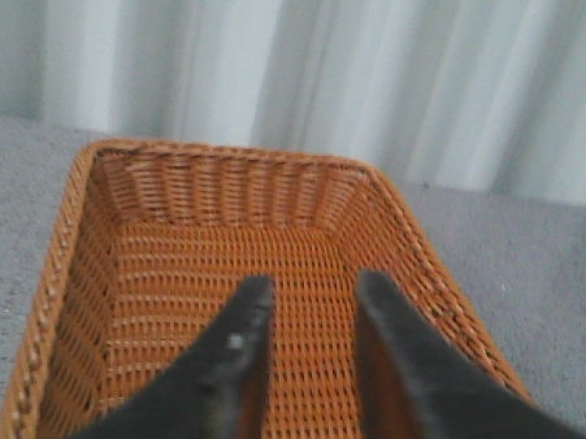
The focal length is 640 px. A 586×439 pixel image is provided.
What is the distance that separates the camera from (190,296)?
42.3cm

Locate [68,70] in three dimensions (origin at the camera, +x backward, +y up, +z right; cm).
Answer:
(-62.5, 14.5, -21.9)

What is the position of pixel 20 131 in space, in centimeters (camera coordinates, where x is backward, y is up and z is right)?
(-59.6, 8.1, -25.1)

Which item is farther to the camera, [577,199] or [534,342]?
[577,199]

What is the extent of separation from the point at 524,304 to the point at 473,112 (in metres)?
0.24

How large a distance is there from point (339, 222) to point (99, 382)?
0.770ft

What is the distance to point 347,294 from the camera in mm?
461

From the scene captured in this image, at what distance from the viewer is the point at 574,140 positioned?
70.9 cm

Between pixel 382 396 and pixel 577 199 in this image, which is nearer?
pixel 382 396

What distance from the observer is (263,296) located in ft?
0.33

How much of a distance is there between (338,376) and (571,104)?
1.549 feet

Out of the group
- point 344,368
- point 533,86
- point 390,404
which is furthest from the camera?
point 533,86

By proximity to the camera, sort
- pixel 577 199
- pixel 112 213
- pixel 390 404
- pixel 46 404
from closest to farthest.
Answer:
pixel 390 404
pixel 46 404
pixel 112 213
pixel 577 199

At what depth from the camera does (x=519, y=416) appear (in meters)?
0.07

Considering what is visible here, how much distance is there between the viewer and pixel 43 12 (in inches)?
23.78

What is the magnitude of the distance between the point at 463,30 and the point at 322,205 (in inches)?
10.42

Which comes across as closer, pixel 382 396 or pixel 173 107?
pixel 382 396

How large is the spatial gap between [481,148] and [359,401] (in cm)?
61.8

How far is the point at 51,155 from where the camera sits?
56.9 cm

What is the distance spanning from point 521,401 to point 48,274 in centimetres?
29.8

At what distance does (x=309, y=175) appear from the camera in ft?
1.68

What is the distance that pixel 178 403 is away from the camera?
70 mm

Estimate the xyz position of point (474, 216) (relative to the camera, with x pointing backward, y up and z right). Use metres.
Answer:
(-0.642, 0.003, 0.183)
